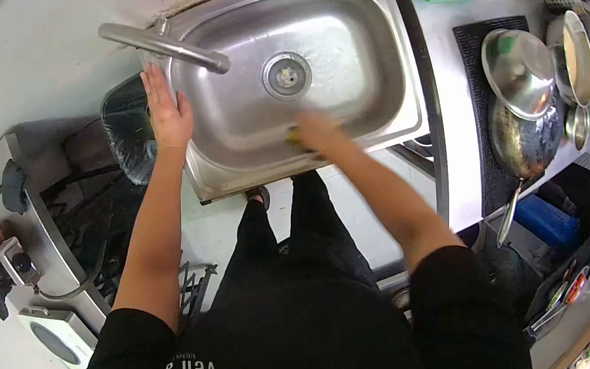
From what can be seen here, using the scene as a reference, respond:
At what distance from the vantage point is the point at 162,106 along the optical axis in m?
0.40

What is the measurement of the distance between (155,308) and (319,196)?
0.69 metres

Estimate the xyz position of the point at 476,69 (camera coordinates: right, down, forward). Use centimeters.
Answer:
(37.2, -21.8, 41.2)

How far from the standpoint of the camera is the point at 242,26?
0.49 metres

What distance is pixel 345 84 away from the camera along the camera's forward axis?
1.902 ft

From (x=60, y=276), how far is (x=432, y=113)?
1.08 metres

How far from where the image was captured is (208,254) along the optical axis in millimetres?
1509

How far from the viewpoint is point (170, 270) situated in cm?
32.0

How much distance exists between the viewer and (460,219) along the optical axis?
54.0 cm

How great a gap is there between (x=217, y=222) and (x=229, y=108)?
0.99 metres

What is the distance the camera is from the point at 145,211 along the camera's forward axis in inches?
13.45

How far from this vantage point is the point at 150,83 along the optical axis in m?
0.40

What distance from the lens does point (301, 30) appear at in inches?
21.35

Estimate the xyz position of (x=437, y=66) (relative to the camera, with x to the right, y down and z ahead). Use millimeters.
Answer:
(274, -213, 419)

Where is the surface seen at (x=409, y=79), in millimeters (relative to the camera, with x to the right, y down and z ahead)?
(225, -195, 455)
